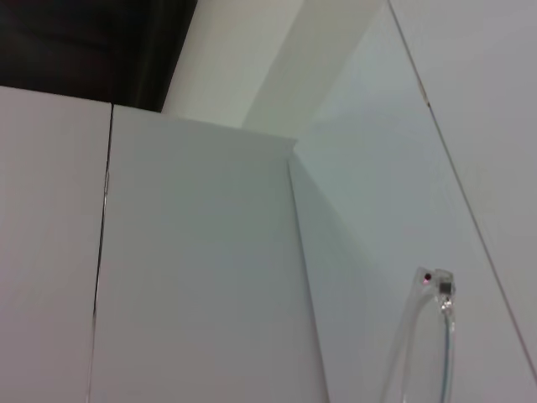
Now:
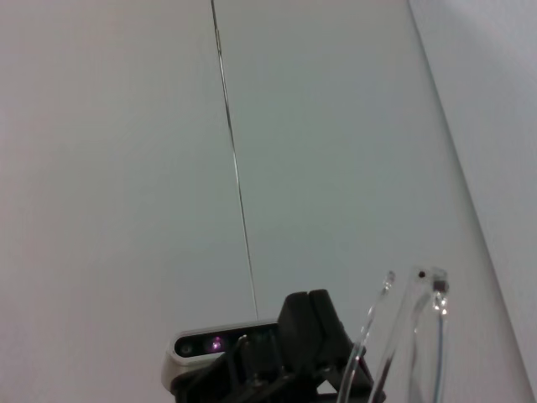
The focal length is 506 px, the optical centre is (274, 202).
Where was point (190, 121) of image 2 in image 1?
[56, 261]
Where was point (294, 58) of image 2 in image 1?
[179, 215]
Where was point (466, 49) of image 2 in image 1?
[333, 237]
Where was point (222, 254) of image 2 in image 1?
out of view
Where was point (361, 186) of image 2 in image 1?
[221, 353]
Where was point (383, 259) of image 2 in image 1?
out of view
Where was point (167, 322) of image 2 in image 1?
out of view
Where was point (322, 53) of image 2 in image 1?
[207, 215]
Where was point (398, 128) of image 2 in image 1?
[266, 298]
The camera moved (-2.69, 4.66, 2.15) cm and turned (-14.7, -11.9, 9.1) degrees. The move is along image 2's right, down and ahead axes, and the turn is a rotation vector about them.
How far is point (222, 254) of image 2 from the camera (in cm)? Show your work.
Match in image 1: out of view, so can't triangulate
Estimated depth ≈ 73.6 cm
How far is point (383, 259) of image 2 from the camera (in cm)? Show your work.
Match in image 1: out of view, so can't triangulate
Estimated depth ≈ 76.0 cm
